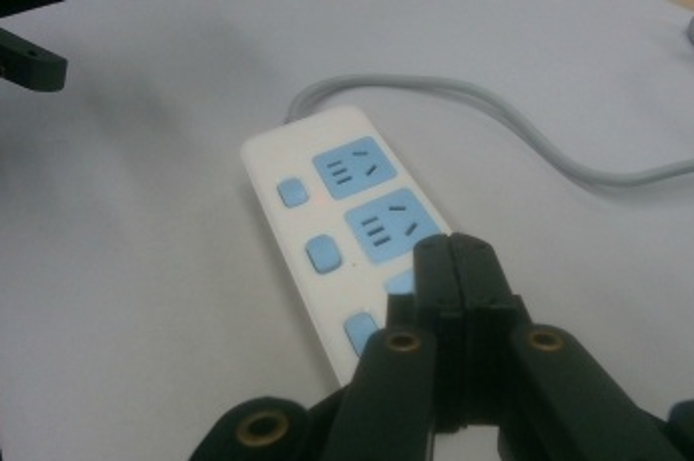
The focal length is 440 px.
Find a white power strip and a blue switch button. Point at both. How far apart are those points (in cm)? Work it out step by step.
White power strip: pixel (350, 211), depth: about 20.1 cm
Blue switch button: pixel (323, 255), depth: about 18.7 cm
Difference across the image: about 2.2 cm
Depth difference = 20.1 - 18.7 = 1.4 cm
Distance = sqrt(difference across the image^2 + depth difference^2) = sqrt(2.2^2 + 1.4^2) = 2.6 cm
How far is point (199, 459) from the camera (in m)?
0.051
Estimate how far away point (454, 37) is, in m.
0.333
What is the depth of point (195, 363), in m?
0.192
